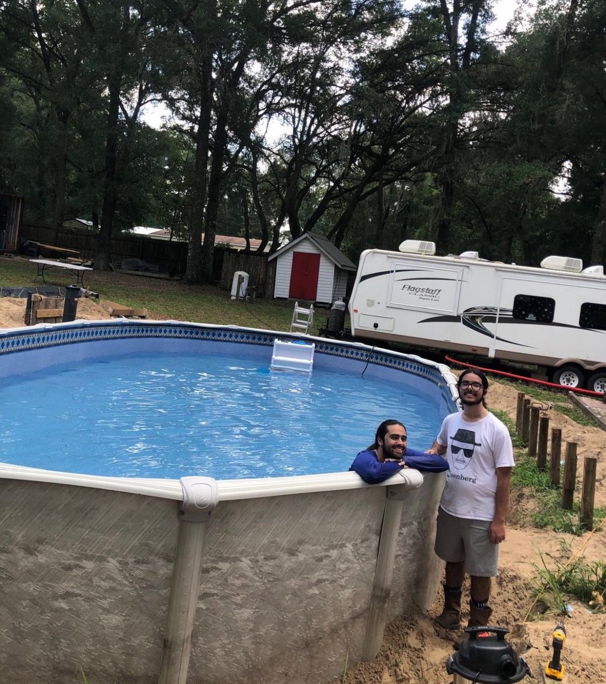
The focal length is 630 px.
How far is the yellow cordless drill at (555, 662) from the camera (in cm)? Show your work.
Endpoints: (557, 625), (554, 681)
Actual size: about 28.2 cm
Size in the image = sqrt((557 - 554)^2 + (681 - 625)^2) = 56 px
Depth = focal length * actual size / size in the image = 630 * 28.2 / 56 = 317.2 cm
